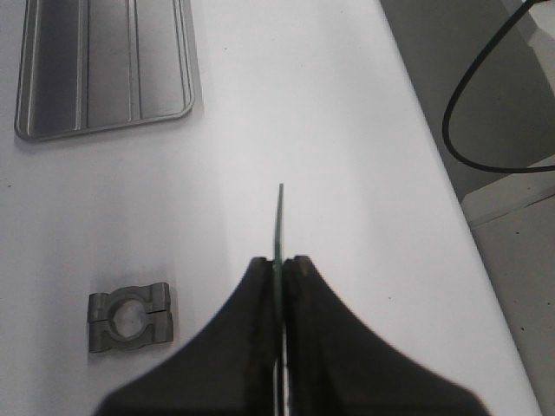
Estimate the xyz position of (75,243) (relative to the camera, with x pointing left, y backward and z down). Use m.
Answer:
(0.146, -0.311, 0.039)

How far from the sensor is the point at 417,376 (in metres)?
0.06

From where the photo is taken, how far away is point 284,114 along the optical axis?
351mm

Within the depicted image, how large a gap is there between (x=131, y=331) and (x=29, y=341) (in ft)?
0.22

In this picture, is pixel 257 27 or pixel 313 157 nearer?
pixel 313 157

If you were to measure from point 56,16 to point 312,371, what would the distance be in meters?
0.43

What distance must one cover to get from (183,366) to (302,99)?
311mm

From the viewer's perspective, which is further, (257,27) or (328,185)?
(257,27)

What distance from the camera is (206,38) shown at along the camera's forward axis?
38.5 cm

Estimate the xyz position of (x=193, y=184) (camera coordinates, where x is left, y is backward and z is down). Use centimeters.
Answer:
(6.5, -32.8, -0.5)

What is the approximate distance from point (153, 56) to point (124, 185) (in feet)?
0.40

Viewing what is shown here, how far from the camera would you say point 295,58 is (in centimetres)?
37.3

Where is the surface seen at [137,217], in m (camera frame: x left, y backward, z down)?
(0.105, -0.319, 0.020)

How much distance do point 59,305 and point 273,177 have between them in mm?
174

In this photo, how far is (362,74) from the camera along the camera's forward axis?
14.35 inches

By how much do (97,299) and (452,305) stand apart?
236 mm

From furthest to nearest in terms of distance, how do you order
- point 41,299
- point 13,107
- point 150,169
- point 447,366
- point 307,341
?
1. point 13,107
2. point 150,169
3. point 41,299
4. point 447,366
5. point 307,341

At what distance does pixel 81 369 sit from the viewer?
27.8 cm

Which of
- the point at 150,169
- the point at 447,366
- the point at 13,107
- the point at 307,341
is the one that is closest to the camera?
the point at 307,341

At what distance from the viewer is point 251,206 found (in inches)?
12.59

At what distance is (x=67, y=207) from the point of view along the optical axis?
323mm

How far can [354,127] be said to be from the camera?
0.34 metres
